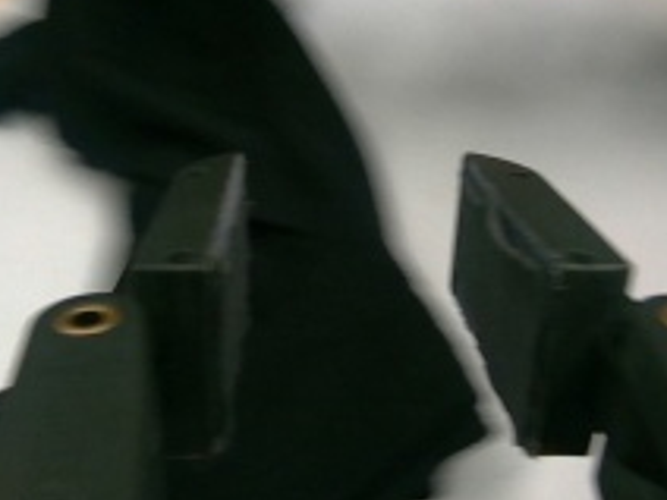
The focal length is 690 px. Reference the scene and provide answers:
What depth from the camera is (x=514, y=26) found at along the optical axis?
0.38 m

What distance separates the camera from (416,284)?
0.820 feet

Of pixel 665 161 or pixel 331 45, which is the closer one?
pixel 665 161

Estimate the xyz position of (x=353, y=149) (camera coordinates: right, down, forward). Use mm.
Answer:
(9, -45, 305)

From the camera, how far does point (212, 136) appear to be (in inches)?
11.96

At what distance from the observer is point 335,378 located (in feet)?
0.73

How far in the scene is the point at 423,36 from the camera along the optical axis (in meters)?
0.38

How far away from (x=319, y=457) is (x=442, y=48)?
0.798 ft

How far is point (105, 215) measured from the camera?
292mm

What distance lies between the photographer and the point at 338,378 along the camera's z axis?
0.22 m

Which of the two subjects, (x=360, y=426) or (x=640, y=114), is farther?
(x=640, y=114)

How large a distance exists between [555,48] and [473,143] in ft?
0.30

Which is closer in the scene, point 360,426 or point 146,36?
point 360,426

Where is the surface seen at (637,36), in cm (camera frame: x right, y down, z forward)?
(15.7, -11.1, 35.8)

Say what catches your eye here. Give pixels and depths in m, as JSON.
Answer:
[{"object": "cloth", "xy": [206, 48], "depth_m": 0.342}]

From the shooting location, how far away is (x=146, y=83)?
0.32m

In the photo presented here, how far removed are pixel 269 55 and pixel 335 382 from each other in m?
0.20

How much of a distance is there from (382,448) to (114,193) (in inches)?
6.82
